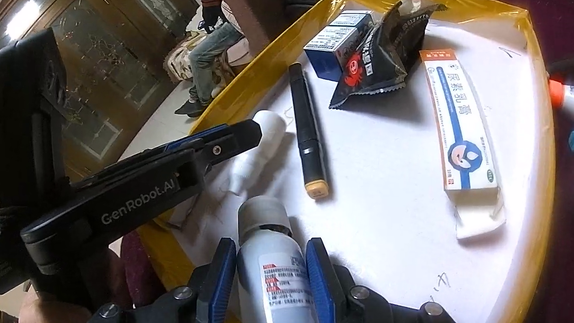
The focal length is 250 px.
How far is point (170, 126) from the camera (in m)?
2.006
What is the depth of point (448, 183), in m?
0.097
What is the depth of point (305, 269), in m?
0.108
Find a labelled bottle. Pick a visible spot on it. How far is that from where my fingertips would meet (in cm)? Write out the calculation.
Where the fingertips would meet: at (271, 253), depth ≈ 12.9 cm
Labelled bottle: at (277, 309), depth ≈ 9.0 cm
Forward = object depth − fingertip depth = 9.0 − 12.9 = -3.9 cm
Right of the fingertips ≈ 0.2 cm
Down from the fingertips ≈ 1.3 cm
Distance = √(forward² + right² + down²) = √((-3.9)² + 0.2² + 1.3²) = 4.1 cm
